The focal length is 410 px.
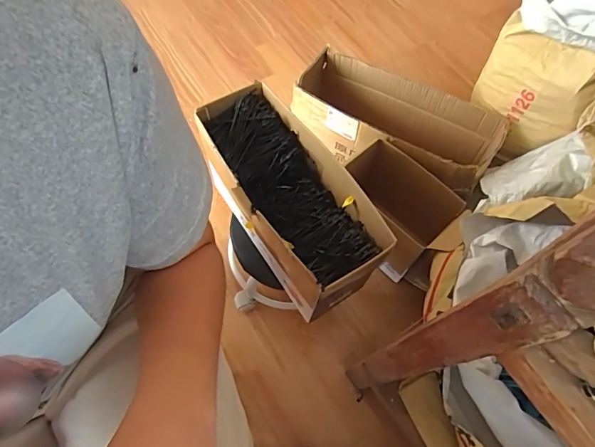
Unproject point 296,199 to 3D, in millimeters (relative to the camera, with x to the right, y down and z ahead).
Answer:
(-2, -42, 714)

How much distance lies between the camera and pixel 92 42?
0.590ft

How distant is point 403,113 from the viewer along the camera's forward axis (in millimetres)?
1102

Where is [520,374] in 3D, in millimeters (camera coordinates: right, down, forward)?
(170, 114, 311)

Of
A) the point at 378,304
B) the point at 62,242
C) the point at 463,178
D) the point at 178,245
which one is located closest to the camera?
the point at 62,242

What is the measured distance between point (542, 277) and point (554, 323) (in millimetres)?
34

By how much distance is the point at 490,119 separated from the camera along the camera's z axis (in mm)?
955

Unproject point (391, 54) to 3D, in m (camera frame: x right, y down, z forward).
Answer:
(0.317, -0.573, 1.387)

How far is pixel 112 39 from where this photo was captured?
0.19 metres

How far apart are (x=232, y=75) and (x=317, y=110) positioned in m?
0.49

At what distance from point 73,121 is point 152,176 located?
64mm

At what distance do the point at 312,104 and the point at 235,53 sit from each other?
54.3 cm

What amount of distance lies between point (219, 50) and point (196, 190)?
1230mm

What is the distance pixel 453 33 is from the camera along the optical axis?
1417 mm

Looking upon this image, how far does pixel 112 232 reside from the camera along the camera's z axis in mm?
231

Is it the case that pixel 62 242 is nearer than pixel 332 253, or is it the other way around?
pixel 62 242

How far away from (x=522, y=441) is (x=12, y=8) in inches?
23.12

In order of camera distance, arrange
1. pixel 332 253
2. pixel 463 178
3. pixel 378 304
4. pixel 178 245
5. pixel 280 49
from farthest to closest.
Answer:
pixel 280 49
pixel 378 304
pixel 463 178
pixel 332 253
pixel 178 245

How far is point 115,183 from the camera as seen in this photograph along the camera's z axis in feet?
0.69

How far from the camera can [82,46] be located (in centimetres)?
17.5

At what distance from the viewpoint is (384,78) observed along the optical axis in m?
1.02

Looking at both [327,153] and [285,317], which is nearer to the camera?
[327,153]
